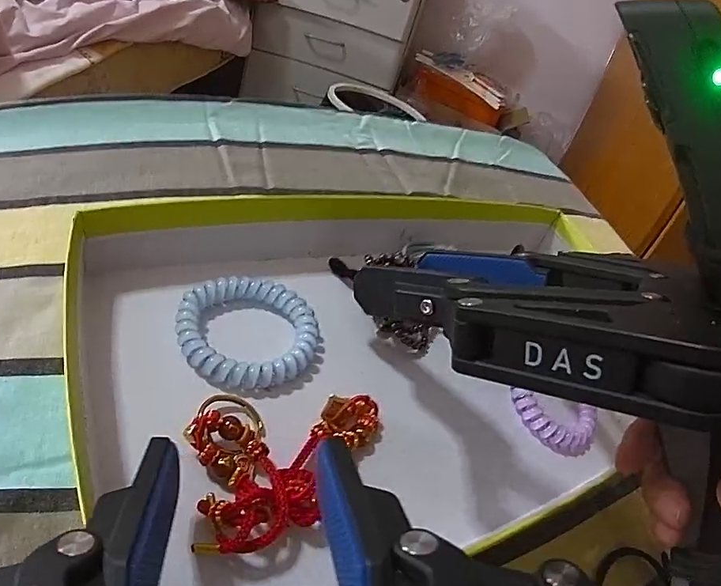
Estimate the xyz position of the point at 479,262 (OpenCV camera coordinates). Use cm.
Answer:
(5.1, -1.3, 20.4)

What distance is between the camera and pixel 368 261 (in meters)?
0.236

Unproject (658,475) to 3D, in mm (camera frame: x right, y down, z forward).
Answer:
(100, 54, 128)

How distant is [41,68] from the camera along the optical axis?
0.555 meters

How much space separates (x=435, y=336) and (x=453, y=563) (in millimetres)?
148

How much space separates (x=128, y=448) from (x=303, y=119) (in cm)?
26.4

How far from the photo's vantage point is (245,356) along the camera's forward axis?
17.5 cm

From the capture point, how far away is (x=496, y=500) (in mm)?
169

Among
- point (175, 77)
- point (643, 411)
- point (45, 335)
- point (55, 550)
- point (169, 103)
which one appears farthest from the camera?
point (175, 77)

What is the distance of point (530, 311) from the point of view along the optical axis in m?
0.115

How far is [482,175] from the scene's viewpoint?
368mm

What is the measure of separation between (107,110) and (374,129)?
0.632 ft

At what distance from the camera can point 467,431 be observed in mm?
187

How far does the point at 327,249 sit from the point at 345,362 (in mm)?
61

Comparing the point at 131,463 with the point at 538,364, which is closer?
the point at 538,364

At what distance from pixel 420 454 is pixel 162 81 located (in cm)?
95.6

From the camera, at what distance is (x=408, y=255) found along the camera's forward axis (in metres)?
0.246

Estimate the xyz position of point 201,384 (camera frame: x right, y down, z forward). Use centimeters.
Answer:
(-5.5, 3.2, 16.1)

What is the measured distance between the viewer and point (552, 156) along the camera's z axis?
5.209ft

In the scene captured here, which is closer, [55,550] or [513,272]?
[55,550]

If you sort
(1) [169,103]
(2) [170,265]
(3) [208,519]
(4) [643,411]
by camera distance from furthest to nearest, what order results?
(1) [169,103]
(2) [170,265]
(3) [208,519]
(4) [643,411]

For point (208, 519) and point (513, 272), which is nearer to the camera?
point (208, 519)

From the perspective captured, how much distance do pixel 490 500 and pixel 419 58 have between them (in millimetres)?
1403
